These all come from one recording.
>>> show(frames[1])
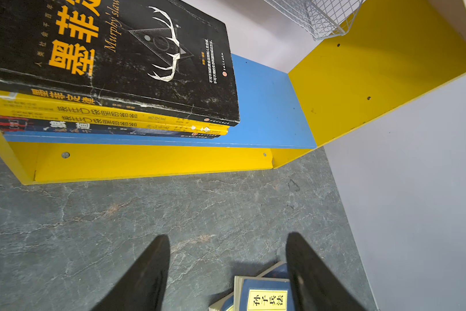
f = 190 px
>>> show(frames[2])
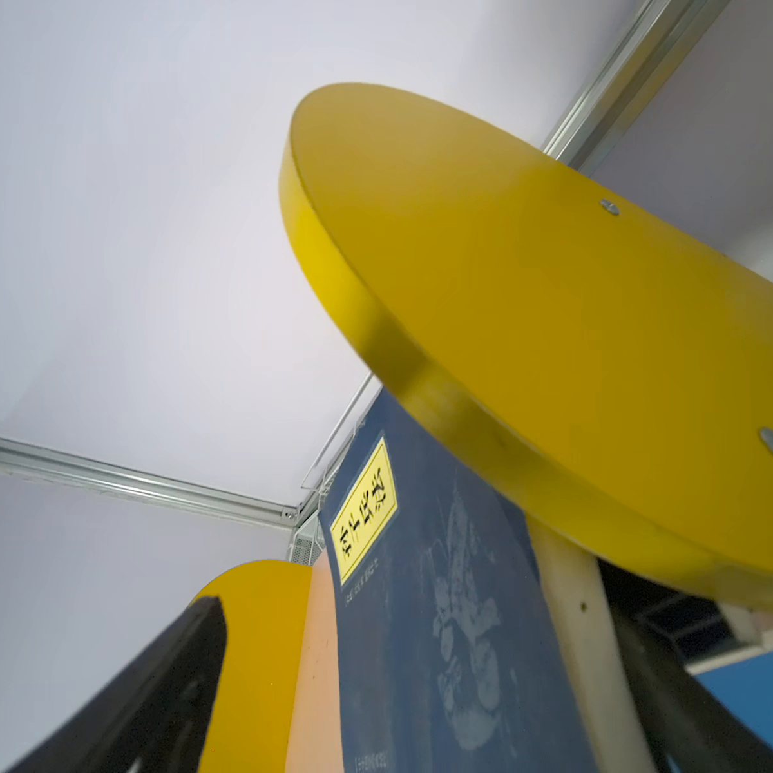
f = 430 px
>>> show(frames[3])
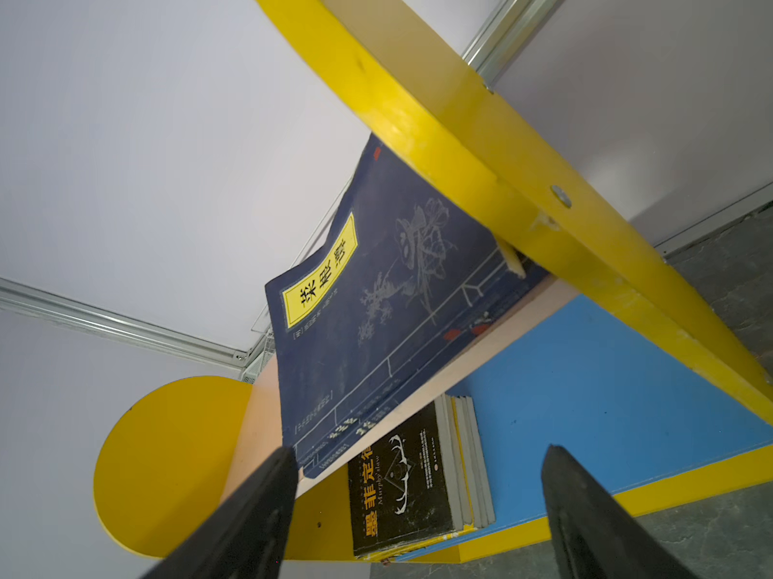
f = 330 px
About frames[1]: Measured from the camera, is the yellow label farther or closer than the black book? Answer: Farther.
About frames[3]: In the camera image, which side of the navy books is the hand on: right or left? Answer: Right.
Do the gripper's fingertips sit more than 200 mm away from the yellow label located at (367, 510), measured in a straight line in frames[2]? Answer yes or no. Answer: No.
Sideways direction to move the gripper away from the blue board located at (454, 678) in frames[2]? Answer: Left.
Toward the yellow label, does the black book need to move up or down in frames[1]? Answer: Down.
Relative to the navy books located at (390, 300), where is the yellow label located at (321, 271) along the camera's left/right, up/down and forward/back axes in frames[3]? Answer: 49 mm left, 14 mm up and 60 mm forward.
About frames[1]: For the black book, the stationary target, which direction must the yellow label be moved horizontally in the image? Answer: Left.
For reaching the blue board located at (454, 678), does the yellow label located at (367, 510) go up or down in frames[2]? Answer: Down.
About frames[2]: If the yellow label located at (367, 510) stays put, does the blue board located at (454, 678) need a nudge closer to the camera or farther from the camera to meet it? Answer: Farther.
